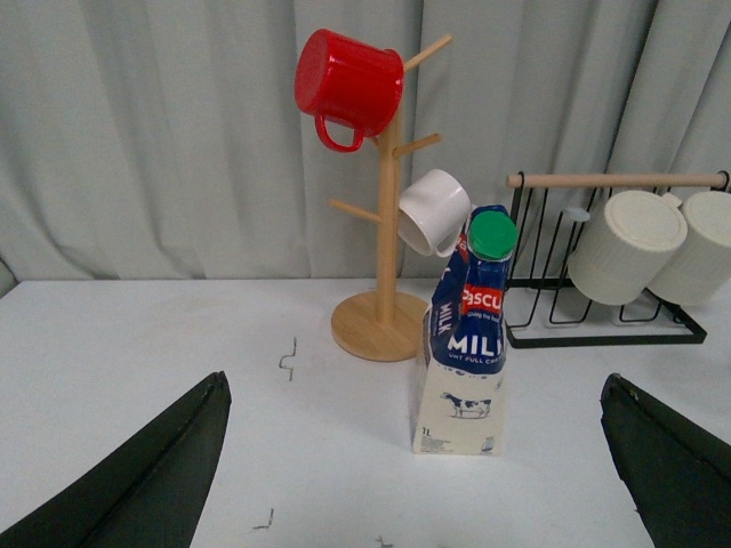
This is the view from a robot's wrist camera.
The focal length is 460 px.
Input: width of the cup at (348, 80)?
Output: 0.089 metres
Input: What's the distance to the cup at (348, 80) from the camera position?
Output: 0.355 metres
